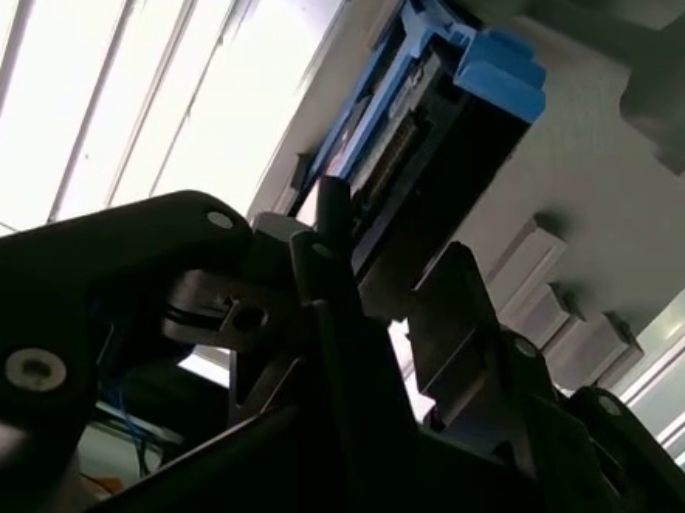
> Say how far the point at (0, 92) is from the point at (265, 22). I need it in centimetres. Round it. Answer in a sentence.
The direct distance between the point at (0, 92) and the point at (265, 22) works out to 13 cm.
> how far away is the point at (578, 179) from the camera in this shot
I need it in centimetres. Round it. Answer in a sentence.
The z-distance from the camera to the point at (578, 179) is 28 cm.
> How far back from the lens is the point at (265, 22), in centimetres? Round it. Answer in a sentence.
The distance between the lens and the point at (265, 22) is 26 cm.
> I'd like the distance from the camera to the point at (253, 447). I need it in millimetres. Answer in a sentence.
The point at (253, 447) lies at roughly 77 mm from the camera.
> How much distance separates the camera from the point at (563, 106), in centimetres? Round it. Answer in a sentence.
The range from the camera to the point at (563, 106) is 26 cm.
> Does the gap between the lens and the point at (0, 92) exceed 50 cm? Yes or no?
No
